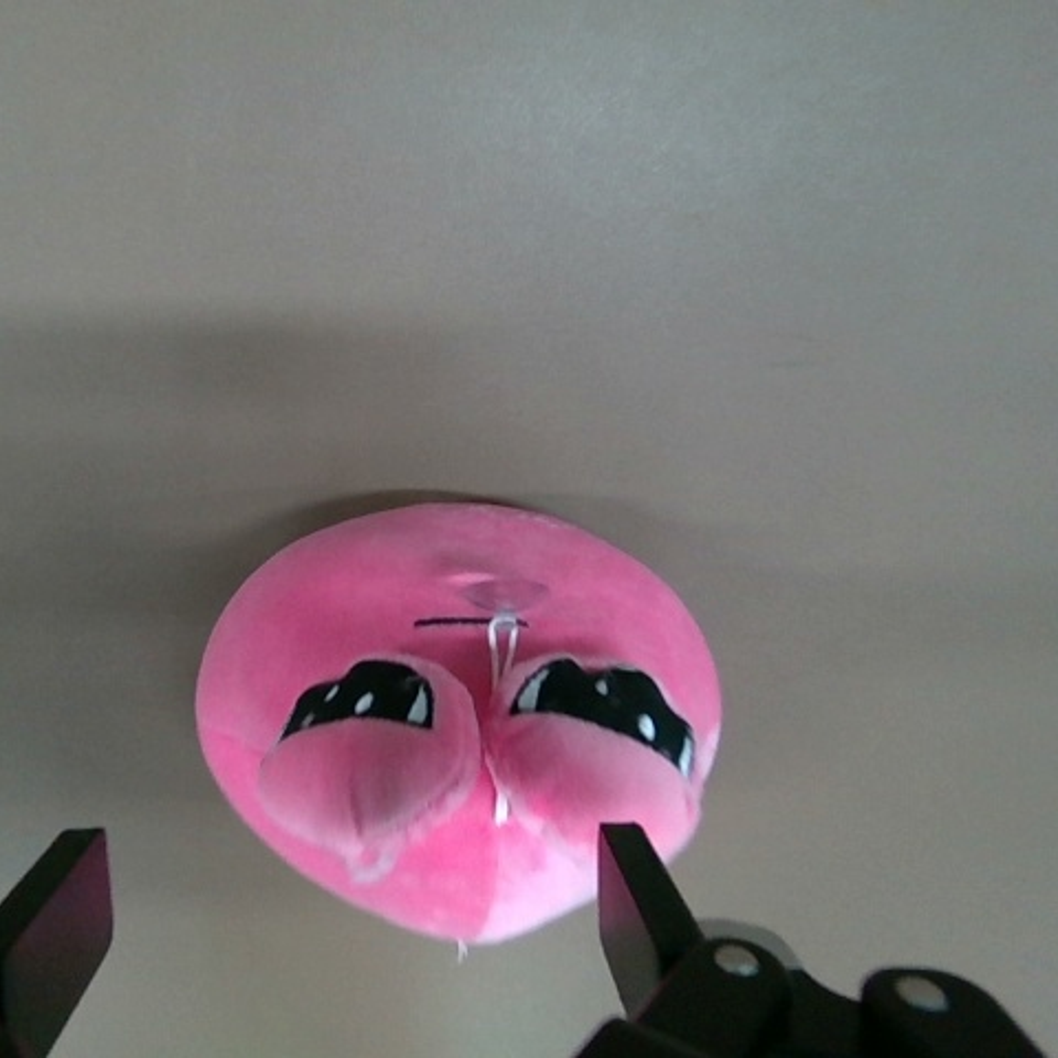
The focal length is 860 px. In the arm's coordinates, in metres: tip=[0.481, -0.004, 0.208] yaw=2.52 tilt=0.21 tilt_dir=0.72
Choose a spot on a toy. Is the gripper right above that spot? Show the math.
Toy: pixel (446, 688)
Going straight down, the gripper lands at: (376, 698)
Offset right in the picture ≈ 0.019 m
Offset up in the picture ≈ 0.000 m
Picture right, in the arm's axes = (cos(yaw), sin(yaw)) = (cos(2.52), sin(2.52)) = (-0.813, 0.582)
Picture up, in the arm's axes = (-sin(yaw), cos(yaw)) = (-0.582, -0.813)
Move = offset right · picture right + offset up · picture up = 0.019 · (-0.813, 0.582) + 0.000 · (-0.582, -0.813) = (-0.015, 0.011) m
Target = tip + move = (0.481, -0.004) + (-0.015, 0.011) = (0.466, 0.007) m
Length of the move = √((-0.015)² + 0.011²) = 0.019 m
Lined up (within 0.02 m)? 0.019 < 0.02, so yes
